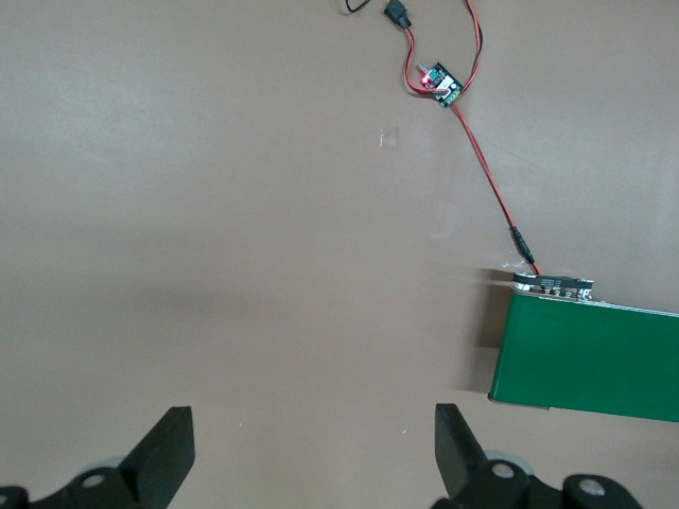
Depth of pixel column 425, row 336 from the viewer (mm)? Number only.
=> 606
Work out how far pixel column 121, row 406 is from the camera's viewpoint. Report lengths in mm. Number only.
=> 610
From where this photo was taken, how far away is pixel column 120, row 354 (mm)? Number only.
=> 597
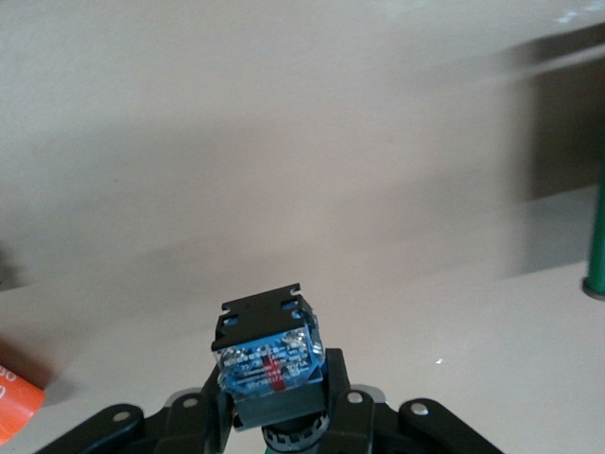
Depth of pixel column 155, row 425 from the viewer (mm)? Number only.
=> 112
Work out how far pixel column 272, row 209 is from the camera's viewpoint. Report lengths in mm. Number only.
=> 275
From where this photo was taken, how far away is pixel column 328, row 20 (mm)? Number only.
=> 223
